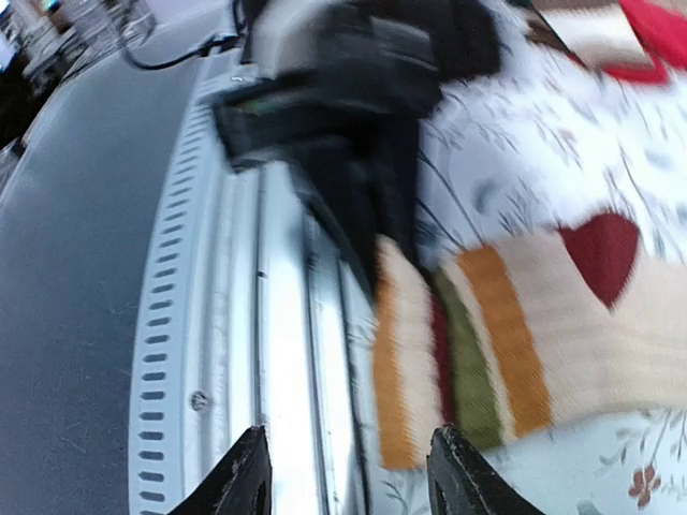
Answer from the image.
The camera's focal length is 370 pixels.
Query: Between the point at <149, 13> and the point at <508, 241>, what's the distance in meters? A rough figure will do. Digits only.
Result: 0.68
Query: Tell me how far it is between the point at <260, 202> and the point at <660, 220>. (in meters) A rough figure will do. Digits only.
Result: 0.24
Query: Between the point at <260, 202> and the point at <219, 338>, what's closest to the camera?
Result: point at <219, 338>
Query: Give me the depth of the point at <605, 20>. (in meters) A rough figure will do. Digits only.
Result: 0.22
